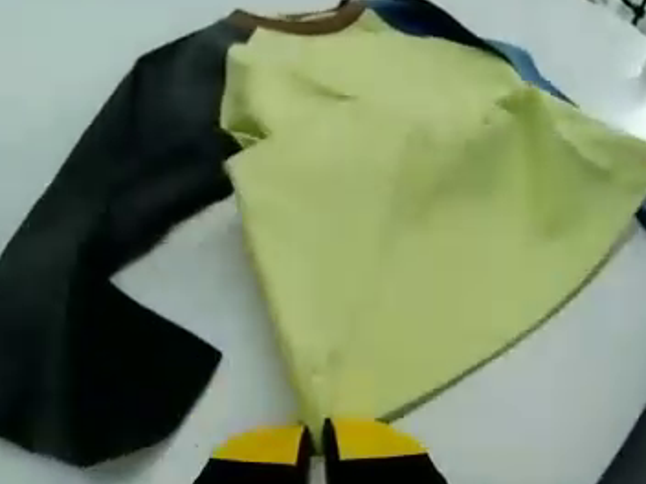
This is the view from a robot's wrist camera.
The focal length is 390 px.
How far is the spot at pixel (x=19, y=362) from me, looking through this camera? No need to be exact.
Answer:
About 4 in
When you look at this picture and think about how far things are from the camera, which would you say is nearer, the spot at pixel (x=138, y=468) or the spot at pixel (x=345, y=264)?
Answer:
The spot at pixel (x=138, y=468)
How far does the spot at pixel (x=138, y=468) sit from the spot at pixel (x=22, y=400)? No need to be exact.
Answer:
About 2 in
Estimate depth: the spot at pixel (x=151, y=279). No need to be exact.
Answer:
About 6 in
Could you estimate how far the spot at pixel (x=22, y=400) is from the camera? No need to be exact.
Answer:
About 4 in
From the camera, how far is the spot at pixel (x=503, y=464)? No need to be exact.
Answer:
About 5 in
